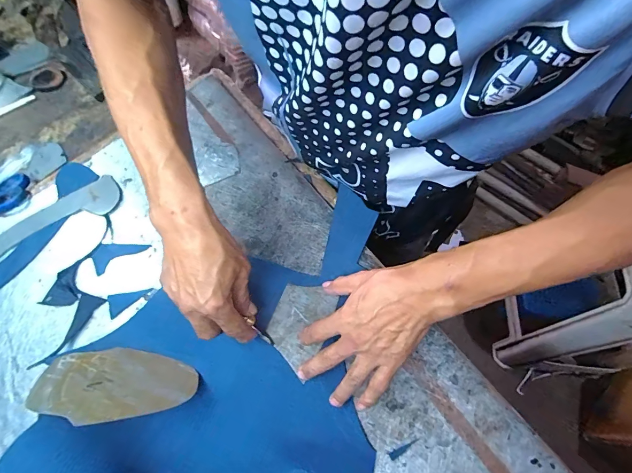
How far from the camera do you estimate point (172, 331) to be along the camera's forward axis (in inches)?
16.00

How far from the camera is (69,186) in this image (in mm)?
470

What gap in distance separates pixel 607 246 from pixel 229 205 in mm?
391

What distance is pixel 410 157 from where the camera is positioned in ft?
1.02

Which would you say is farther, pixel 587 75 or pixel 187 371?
pixel 187 371

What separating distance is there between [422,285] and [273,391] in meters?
0.23

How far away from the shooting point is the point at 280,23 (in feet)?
0.82

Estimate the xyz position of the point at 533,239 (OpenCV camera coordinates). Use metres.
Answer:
(0.172, 0.002, 0.262)

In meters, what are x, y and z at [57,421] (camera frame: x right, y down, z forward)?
(-0.238, 0.170, 0.306)

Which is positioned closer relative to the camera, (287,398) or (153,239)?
(287,398)

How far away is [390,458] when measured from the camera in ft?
1.11

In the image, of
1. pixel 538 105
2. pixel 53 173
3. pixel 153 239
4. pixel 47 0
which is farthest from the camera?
pixel 47 0

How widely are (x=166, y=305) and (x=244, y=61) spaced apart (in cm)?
154.1

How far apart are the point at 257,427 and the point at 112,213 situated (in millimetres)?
338

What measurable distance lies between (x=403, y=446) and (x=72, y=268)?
1.452 feet

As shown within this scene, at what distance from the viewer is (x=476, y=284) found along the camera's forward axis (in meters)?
0.28

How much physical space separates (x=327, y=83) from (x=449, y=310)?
0.695 ft

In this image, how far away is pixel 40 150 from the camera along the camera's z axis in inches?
20.94

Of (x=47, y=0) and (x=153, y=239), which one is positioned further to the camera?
(x=47, y=0)

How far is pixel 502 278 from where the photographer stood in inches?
10.58

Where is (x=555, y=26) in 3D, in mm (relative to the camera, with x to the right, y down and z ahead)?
(130, -114, 181)

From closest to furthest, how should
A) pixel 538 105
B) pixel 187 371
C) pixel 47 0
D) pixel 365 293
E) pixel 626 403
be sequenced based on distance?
pixel 538 105 → pixel 365 293 → pixel 187 371 → pixel 47 0 → pixel 626 403

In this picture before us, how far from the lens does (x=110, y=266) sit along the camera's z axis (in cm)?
42.9
